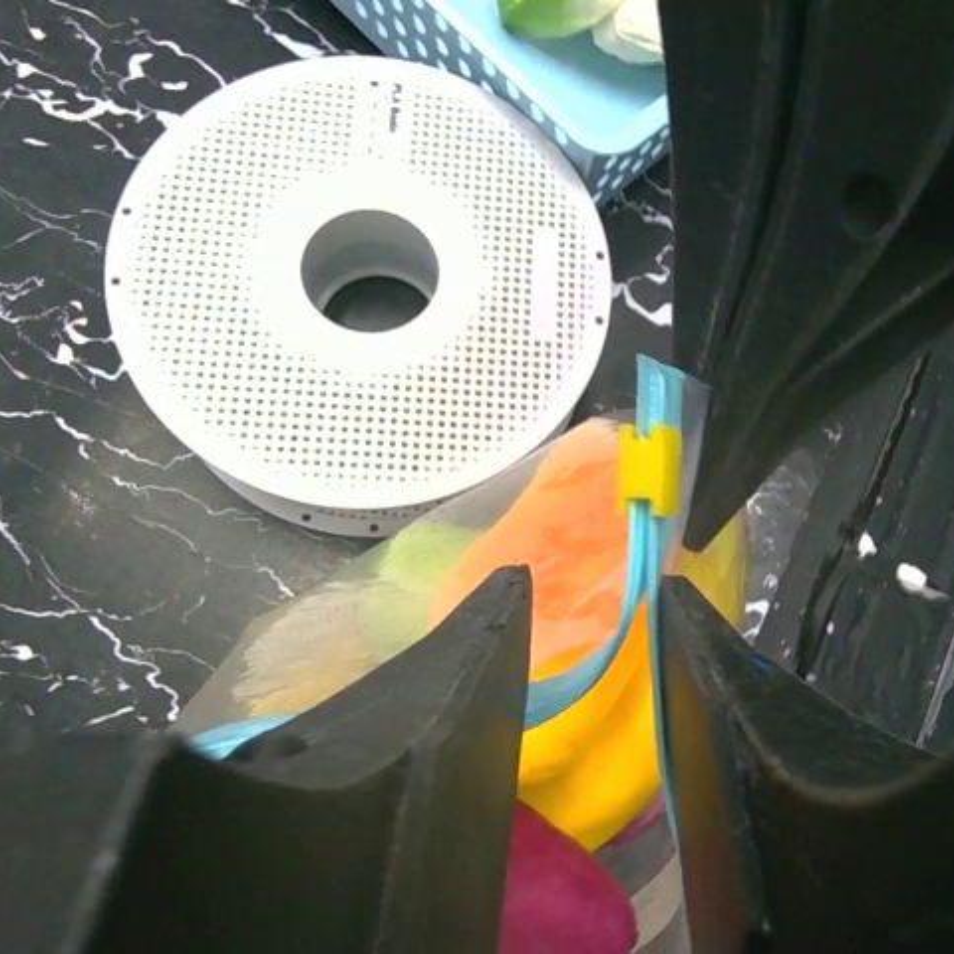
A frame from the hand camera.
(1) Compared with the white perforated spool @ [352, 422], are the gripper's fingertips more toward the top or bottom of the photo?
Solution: bottom
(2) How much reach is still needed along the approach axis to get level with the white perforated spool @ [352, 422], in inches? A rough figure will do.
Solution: 6 inches
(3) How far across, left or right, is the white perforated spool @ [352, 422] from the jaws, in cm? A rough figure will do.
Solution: 9 centimeters to the left
